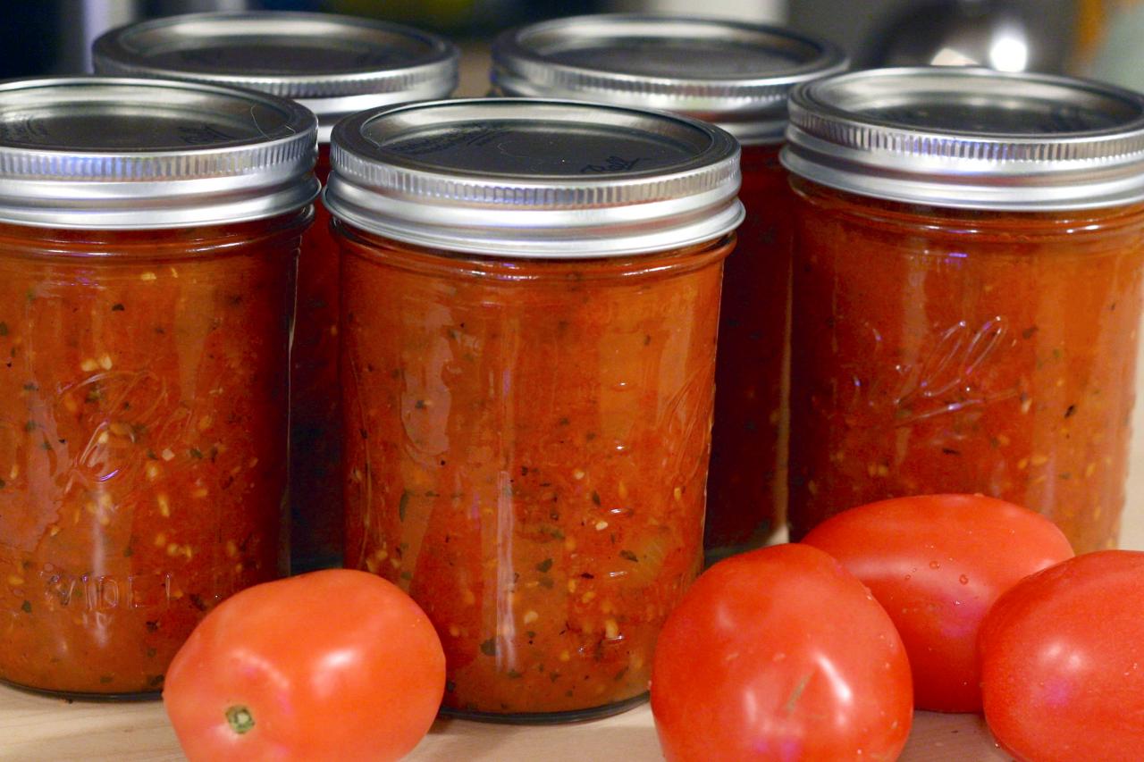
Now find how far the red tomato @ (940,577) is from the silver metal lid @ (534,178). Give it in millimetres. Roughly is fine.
128

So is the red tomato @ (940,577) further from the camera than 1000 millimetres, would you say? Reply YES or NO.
NO

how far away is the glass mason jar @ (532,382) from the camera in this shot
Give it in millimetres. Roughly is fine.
467

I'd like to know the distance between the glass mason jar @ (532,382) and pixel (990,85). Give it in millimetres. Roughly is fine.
172

